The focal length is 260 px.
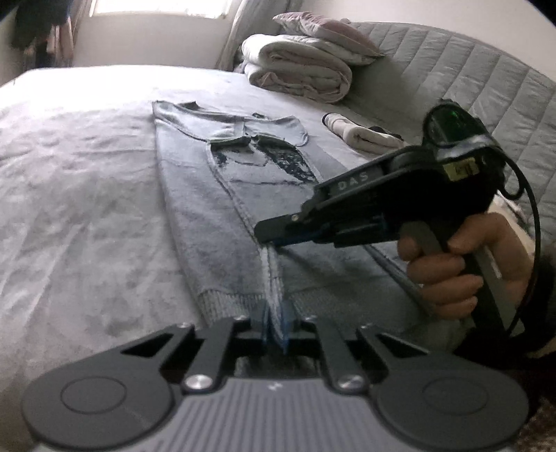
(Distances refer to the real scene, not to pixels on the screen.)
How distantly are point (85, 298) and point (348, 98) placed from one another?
4.486ft

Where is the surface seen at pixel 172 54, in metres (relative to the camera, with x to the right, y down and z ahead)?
(-0.920, -1.718, 1.741)

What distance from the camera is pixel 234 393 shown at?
5.6 cm

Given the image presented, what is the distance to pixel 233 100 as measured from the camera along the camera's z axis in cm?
64.6

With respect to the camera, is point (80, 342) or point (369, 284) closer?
point (80, 342)

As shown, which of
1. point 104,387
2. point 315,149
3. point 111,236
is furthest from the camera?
point 315,149

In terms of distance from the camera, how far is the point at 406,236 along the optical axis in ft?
0.497

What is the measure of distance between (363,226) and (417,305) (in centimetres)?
9.2

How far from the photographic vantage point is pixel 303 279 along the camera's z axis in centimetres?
18.8

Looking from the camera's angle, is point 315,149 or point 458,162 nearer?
point 458,162

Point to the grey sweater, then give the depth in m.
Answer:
[209,195], 0.240 m

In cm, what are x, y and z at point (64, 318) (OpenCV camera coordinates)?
(-12.6, 4.4, 11.3)

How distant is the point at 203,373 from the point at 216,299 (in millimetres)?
92

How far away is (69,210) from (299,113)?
2.264 ft

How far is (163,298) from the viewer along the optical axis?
0.496ft

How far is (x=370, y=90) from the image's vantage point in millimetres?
1037

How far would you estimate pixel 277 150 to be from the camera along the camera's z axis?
38.3 centimetres

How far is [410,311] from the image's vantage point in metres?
0.189

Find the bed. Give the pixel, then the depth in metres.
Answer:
[80,167], 0.228 metres
